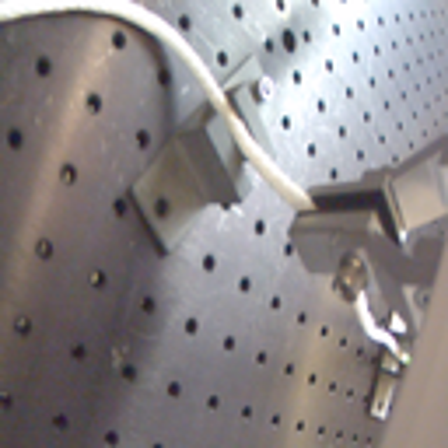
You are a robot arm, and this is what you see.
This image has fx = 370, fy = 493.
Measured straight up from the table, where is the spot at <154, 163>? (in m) It's 0.000 m up.
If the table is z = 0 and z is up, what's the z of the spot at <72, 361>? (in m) Its height is 0.000 m.
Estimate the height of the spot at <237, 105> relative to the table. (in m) It's 0.027 m up.
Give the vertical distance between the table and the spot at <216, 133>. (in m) It's 0.028 m up.
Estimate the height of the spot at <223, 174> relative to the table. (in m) Its height is 0.025 m.
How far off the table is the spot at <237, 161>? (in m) Its height is 0.029 m.
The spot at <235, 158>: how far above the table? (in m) It's 0.029 m up.
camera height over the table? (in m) It's 0.148 m up.
